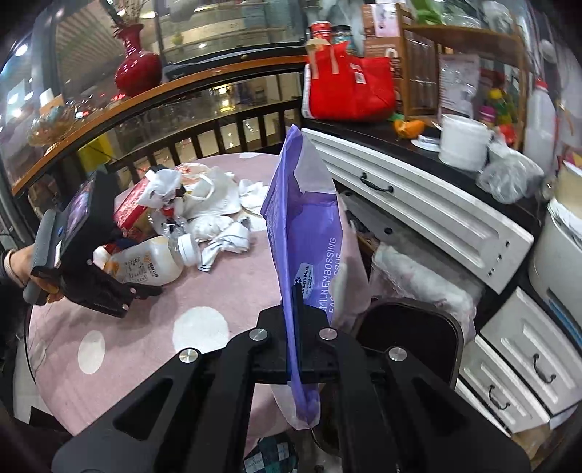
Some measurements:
From where the picture was taken, the spot at (385, 127) is about 55.2 cm away.
Depth-wise, of the spot at (175, 218) and the spot at (229, 316), the nearer is the spot at (229, 316).
The distance of the spot at (229, 316) from the spot at (216, 355) is about 15.1 cm.
For the spot at (278, 83) versus the spot at (216, 355), the deeper object is the spot at (278, 83).
Comparing the spot at (299, 377) and the spot at (151, 225), the smaller distance from the camera belongs to the spot at (299, 377).
